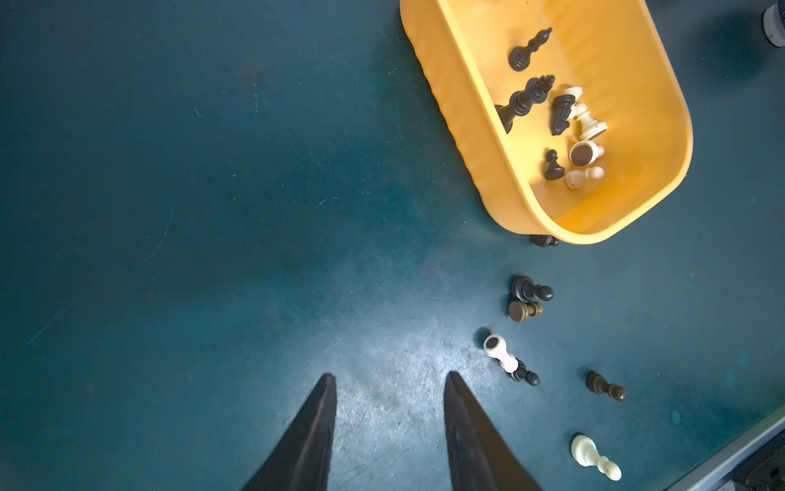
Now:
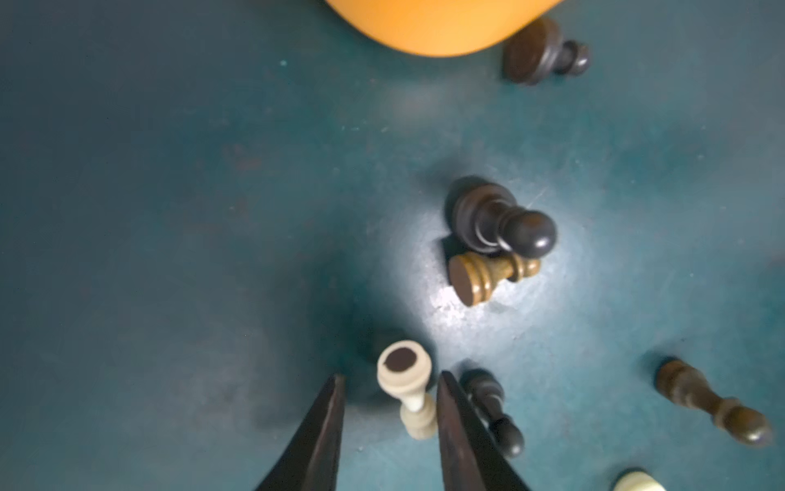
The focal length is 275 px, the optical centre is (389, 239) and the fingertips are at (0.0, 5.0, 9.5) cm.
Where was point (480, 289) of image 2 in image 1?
[523, 315]
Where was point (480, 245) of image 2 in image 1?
[523, 298]
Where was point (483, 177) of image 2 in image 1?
[524, 274]
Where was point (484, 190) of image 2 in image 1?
[525, 278]
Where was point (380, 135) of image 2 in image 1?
[490, 251]
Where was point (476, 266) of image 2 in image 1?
[522, 305]
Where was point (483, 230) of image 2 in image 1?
[526, 292]
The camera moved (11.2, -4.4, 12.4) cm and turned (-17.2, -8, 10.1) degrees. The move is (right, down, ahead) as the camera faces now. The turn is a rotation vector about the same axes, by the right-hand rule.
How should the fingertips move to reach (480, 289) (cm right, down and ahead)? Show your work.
In image 1: (523, 315)
Lens distortion: small
Corrected for the turn = (523, 315) rotated by (17.2, 8, -10.1) degrees = (575, 204)
Shift in x = 575 - 480 = 95 px
Pixels from centre = 575 - 389 = 186 px
Depth = (focal length * move right - pixels from centre * move ahead) / shift = (275 * 11.2 - 186 * 12.4) / 95 = (3080 - 2306.4) / 95 = 773.6 / 95 = 8.1 cm
Right of the camera = (x - centre x) * depth / focal length = (480 - 389) * 8.1 / 275 = 2.7 cm
Down from the camera = (y - centre y) * depth / focal length = (289 - 239) * 8.1 / 275 = 1.5 cm
Offset = (right, down, depth) - fingertips = (2.7, 1.5, 8.1) - (0.0, 5.0, 9.5) = (2.7, -3.5, -1.4) cm
Would closing now pinch that exact spot? no
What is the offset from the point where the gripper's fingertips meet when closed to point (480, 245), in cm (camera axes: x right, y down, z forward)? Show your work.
In image 1: (523, 298)
Lens distortion: small
Corrected for the turn = (523, 298) rotated by (17.2, 8, -10.1) degrees = (575, 186)
Shift in x = 575 - 480 = 95 px
Pixels from centre = 575 - 389 = 186 px
Depth = (focal length * move right - pixels from centre * move ahead) / shift = (275 * 11.2 - 186 * 12.4) / 95 = (3080 - 2306.4) / 95 = 773.6 / 95 = 8.1 cm
Right of the camera = (x - centre x) * depth / focal length = (480 - 389) * 8.1 / 275 = 2.7 cm
Down from the camera = (y - centre y) * depth / focal length = (245 - 239) * 8.1 / 275 = 0.2 cm
Offset = (right, down, depth) - fingertips = (2.7, 0.2, 8.1) - (0.0, 5.0, 9.5) = (2.7, -4.8, -1.4) cm
Would closing now pinch that exact spot? no
